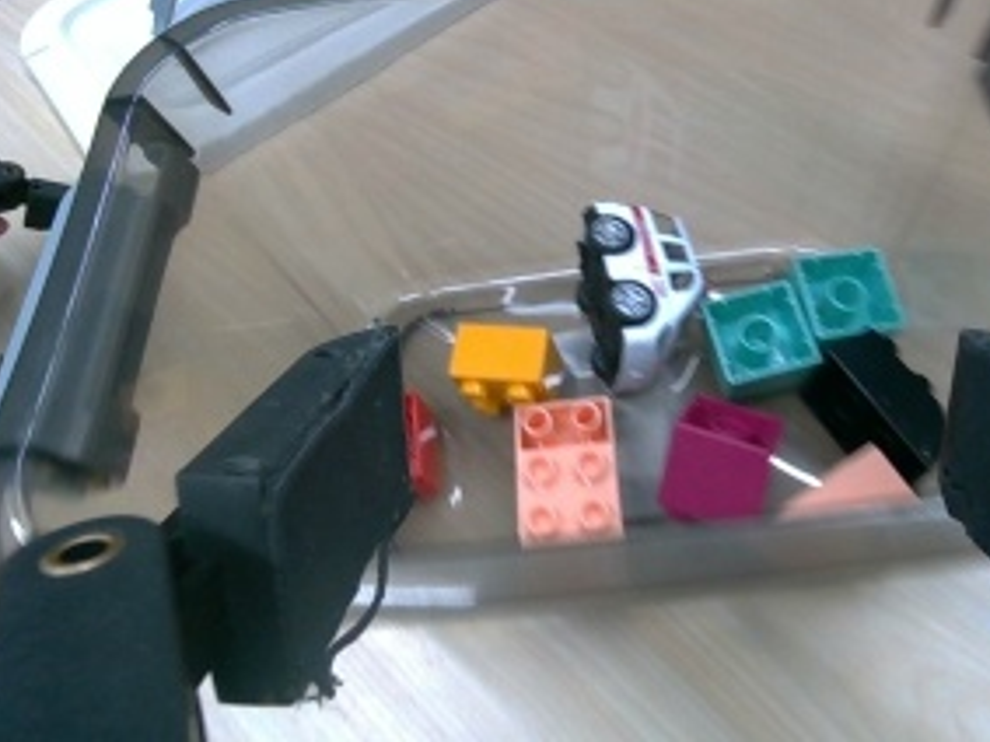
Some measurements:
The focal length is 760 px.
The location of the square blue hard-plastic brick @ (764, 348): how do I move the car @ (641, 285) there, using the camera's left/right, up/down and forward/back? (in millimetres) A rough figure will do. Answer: right 42, down 21, forward 7
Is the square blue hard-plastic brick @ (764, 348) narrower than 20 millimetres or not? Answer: no
